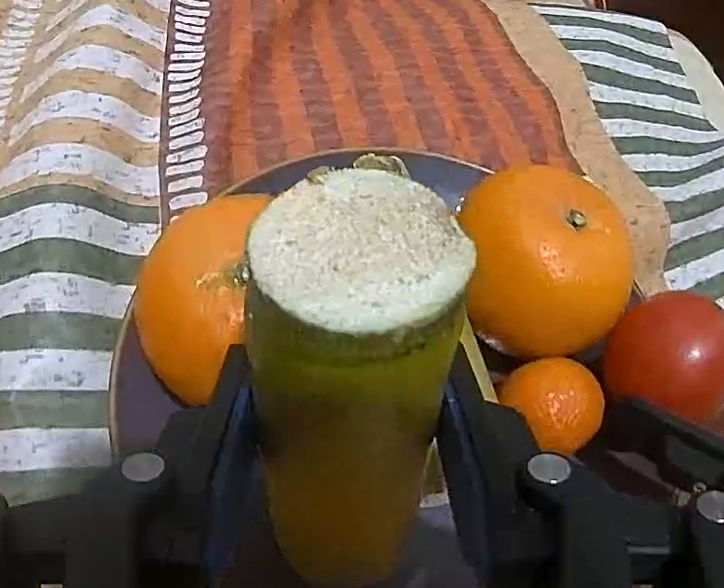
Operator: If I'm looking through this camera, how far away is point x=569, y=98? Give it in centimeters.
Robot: Point x=569, y=98 sits about 26.8 cm away.
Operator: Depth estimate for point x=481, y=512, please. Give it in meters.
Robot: I'd estimate 0.079 m.
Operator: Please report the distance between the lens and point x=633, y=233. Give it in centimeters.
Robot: Approximately 23.3 cm.
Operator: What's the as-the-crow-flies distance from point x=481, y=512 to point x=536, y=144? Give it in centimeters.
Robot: They're about 20.5 cm apart.
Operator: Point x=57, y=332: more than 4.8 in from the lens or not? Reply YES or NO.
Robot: YES
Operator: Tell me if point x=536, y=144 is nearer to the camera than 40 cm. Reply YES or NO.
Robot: YES
